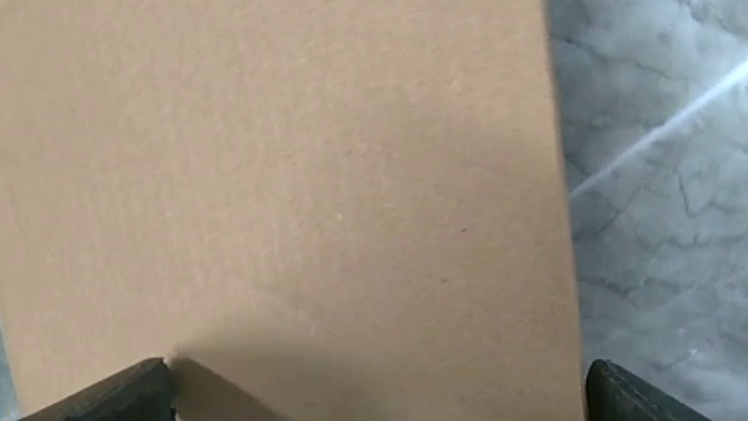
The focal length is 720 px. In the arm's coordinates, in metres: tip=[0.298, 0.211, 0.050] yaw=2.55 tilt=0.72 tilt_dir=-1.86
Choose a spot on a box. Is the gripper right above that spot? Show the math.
Box: pixel (249, 89)
Spot straight below the gripper: (376, 378)
Gap right in the picture ≈ -0.020 m
Gap up in the picture ≈ 0.057 m
Picture right, in the arm's axes = (cos(yaw), sin(yaw)) = (cos(2.55), sin(2.55)) = (-0.830, 0.558)
Picture up, in the arm's axes = (-sin(yaw), cos(yaw)) = (-0.558, -0.830)
Move = gap right * picture right + gap up * picture up = -0.020 * (-0.830, 0.558) + 0.057 * (-0.558, -0.830) = (-0.015, -0.058) m
New position = tip + move = (0.298, 0.211) + (-0.015, -0.058) = (0.283, 0.153) m
Length of the move = sqrt((-0.015)^2 + (-0.058)^2) = 0.060 m
Lined up (within 0.02 m)? 0.060 >= 0.02, so no
